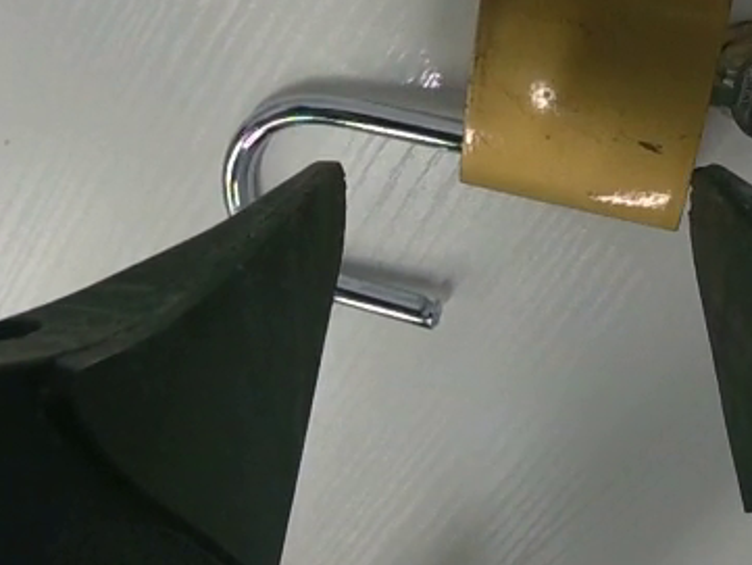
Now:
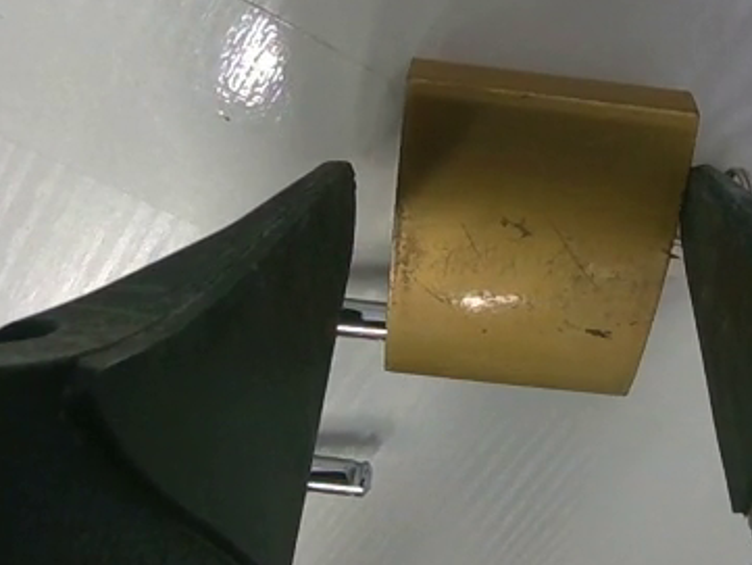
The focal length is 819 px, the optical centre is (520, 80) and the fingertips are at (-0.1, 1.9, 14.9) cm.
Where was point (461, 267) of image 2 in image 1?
[530, 65]
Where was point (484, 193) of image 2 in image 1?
out of view
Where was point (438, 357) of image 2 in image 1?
[507, 169]
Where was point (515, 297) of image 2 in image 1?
[577, 100]
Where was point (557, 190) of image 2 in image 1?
out of view
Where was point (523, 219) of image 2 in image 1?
[587, 20]
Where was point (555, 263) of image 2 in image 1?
[614, 70]
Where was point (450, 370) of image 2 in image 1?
[517, 185]
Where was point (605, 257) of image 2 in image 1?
[658, 68]
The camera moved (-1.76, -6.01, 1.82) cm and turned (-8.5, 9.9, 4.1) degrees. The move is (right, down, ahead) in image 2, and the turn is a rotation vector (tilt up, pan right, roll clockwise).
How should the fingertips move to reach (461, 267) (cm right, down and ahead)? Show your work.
In image 1: (530, 65)
Lens distortion: small
Corrected for the turn = (530, 65) rotated by (8.5, -9.9, -4.1) degrees = (381, -55)
Parallax in y = -55 - 267 = -322 px
Pixels from centre = -55 - 80 = -135 px
Depth = (focal length * move down - pixels from centre * move ahead) / parallax = (819 * (-6.01) - (-135) * 1.82) / (-322) = (-4922.19 - (-245.7)) / (-322) = -4676.49 / (-322) = 14.5 cm
Right of the camera = (x - centre x) * depth / focal length = (461 - 520) * 14.5 / 819 = -1.0 cm
Down from the camera = (y - centre y) * depth / focal length = (267 - 80) * 14.5 / 819 = 3.3 cm
Offset = (right, down, depth) - fingertips = (-1.0, 3.3, 14.5) - (-0.1, 1.9, 14.9) = (-0.9, 1.4, -0.4) cm
Between the fingers? yes
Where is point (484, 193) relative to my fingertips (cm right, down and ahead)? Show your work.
In image 1: out of view, so can't triangulate
Depth by eye: about 14.1 cm
Right of the camera = (x - centre x) * depth / focal length = (484 - 520) * 14.1 / 819 = -0.6 cm
Down from the camera = (y - centre y) * depth / focal length = (193 - 80) * 14.1 / 819 = 1.9 cm
Offset = (right, down, depth) - fingertips = (-0.6, 1.9, 14.1) - (-0.1, 1.9, 14.9) = (-0.5, 0.0, -0.8) cm
Between the fingers? yes
